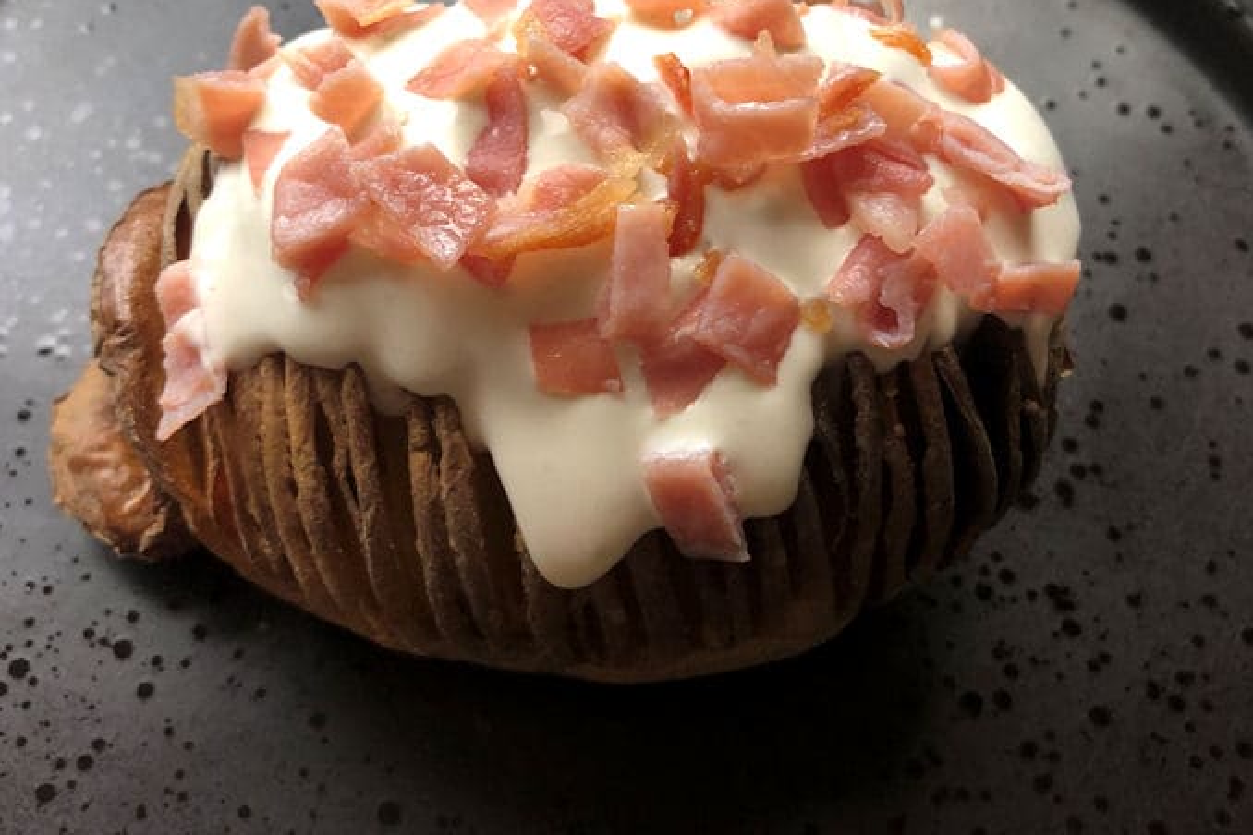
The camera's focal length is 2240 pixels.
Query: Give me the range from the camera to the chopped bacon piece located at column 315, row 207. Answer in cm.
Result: 24.1 cm
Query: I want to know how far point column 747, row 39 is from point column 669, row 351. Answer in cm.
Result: 4.5 cm
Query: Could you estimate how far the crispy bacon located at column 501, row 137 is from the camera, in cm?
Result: 24.4 cm
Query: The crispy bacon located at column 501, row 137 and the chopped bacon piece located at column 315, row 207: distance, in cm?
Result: 2.2 cm
